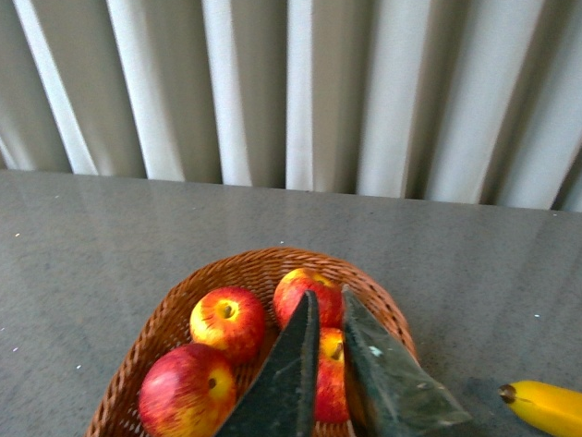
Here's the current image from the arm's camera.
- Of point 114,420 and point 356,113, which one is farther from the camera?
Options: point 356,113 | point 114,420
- point 356,113
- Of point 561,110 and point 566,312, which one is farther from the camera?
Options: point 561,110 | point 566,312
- point 561,110
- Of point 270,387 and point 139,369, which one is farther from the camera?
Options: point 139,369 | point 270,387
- point 139,369
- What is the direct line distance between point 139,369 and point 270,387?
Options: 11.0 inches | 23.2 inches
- 11.0 inches
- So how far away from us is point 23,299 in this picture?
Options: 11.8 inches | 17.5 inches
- 17.5 inches
